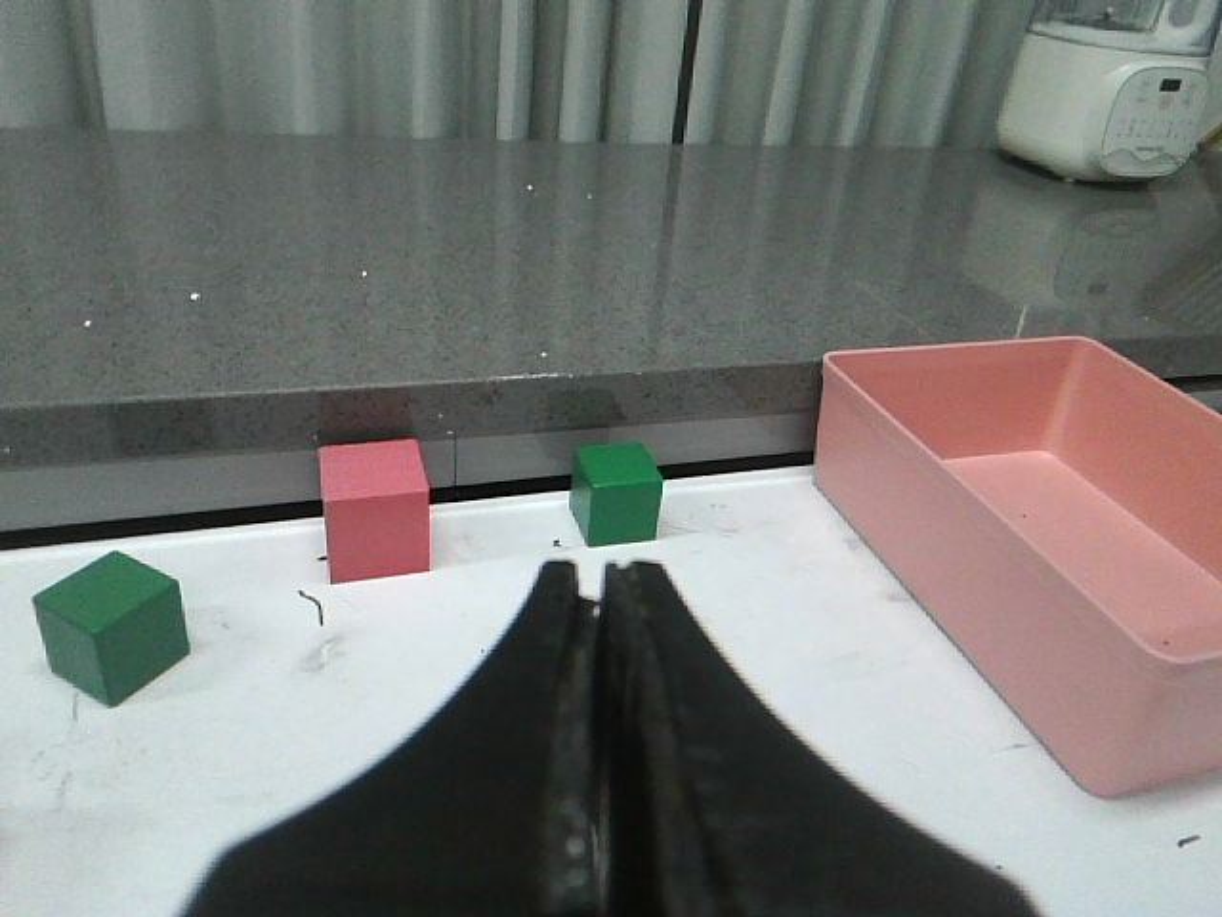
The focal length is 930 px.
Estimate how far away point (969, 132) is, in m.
1.398
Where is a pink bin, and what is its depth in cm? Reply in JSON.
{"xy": [1033, 482], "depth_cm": 72.8}
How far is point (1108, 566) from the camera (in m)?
0.636
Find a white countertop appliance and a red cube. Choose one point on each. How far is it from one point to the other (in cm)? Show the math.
White countertop appliance: pixel (1110, 86), depth ≈ 114.7 cm
Red cube: pixel (375, 482), depth ≈ 55.3 cm
Gap in the image plane ≈ 86.4 cm
Depth gap = 114.7 - 55.3 = 59.4 cm
Total distance = √(gap in the image plane² + depth gap²) = √(86.4² + 59.4²) = 104.8 cm
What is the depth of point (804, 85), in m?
1.273
